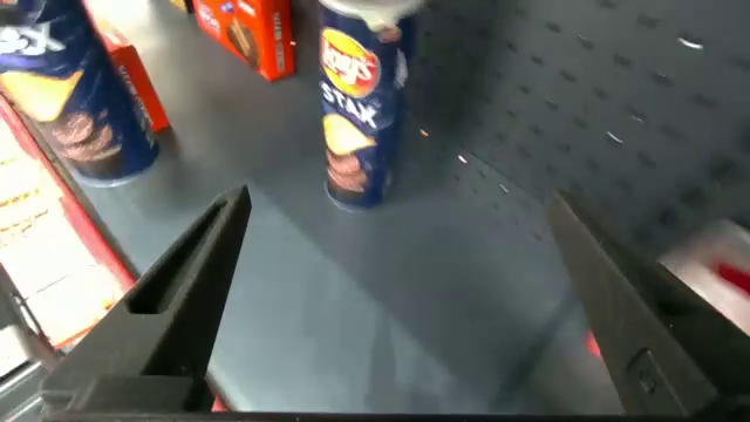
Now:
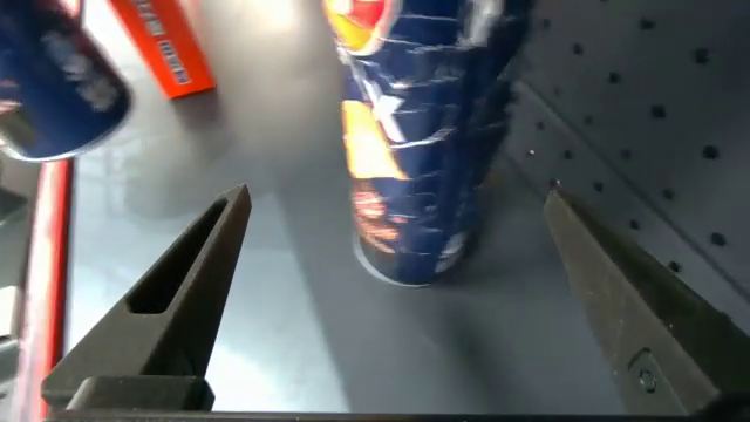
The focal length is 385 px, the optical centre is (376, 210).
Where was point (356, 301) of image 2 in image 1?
[328, 226]
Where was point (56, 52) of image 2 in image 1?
[133, 111]
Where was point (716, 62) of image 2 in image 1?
[459, 68]
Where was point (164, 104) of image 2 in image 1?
hidden
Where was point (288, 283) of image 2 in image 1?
[283, 228]
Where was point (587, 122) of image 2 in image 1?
[419, 101]
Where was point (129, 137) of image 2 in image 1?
hidden
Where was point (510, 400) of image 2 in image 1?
[421, 245]
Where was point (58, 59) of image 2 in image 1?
[133, 115]
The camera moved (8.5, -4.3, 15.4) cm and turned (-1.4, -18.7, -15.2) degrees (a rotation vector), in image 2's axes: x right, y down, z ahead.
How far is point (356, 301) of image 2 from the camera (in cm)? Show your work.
In image 1: (328, 226)
Lens distortion: small
With the camera's turn undone = (328, 226) rotated by (1.4, 18.7, 15.2) degrees = (452, 220)
Parallax in x = 452 − 356 = 96 px
Pixels from centre = 452 − 376 = 76 px
Depth = (focal length × move right − pixels from centre × move ahead) / parallax = (385 × 8.5 − 76 × 15.4) / 96 = (3272.5 − 1170.4) / 96 = 2102.1 / 96 = 21.9 cm
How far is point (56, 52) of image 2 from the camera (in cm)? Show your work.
In image 1: (133, 111)
Lens distortion: small
With the camera's turn undone = (133, 111) rotated by (1.4, 18.7, 15.2) degrees = (311, 75)
Parallax in x = 311 − 56 = 255 px
Pixels from centre = 311 − 376 = -65 px
Depth = (focal length × move right − pixels from centre × move ahead) / parallax = (385 × 8.5 − (-65) × 15.4) / 255 = (3272.5 − (-1001)) / 255 = 4273.5 / 255 = 16.8 cm
